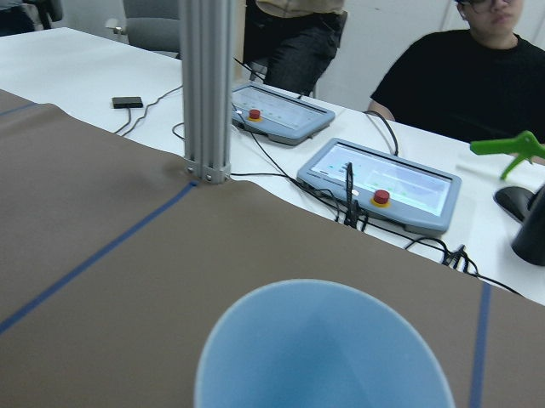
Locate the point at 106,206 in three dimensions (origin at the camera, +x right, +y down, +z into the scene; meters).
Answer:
(-0.217, 0.005, 0.512)

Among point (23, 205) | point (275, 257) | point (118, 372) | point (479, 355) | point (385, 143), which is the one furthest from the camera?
point (385, 143)

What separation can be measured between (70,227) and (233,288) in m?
0.217

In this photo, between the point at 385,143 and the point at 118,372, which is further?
the point at 385,143

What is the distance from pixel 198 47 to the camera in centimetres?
48.3

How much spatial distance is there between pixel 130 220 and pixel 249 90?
68.6cm

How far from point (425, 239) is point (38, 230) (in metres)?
0.580

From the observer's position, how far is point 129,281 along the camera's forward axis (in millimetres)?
413

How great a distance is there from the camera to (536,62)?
1.080 m

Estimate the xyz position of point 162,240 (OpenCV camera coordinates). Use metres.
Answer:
(-0.132, 0.046, 0.468)

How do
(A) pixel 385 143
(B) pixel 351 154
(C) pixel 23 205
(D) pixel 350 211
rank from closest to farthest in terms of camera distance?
(C) pixel 23 205 → (D) pixel 350 211 → (B) pixel 351 154 → (A) pixel 385 143

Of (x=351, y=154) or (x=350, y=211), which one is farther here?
(x=351, y=154)

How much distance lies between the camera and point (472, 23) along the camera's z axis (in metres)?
1.049

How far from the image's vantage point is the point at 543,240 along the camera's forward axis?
65.2cm

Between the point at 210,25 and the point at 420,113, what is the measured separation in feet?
2.887

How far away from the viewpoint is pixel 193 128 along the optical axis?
21.63 inches

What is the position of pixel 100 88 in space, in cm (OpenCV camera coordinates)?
(-44.2, -29.4, 101.1)

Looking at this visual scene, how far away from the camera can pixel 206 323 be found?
0.382 m

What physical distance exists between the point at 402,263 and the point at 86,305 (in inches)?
13.99

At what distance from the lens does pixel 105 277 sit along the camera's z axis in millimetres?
414

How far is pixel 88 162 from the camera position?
1.939ft

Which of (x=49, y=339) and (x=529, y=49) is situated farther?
(x=529, y=49)

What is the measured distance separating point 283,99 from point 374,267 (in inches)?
27.28
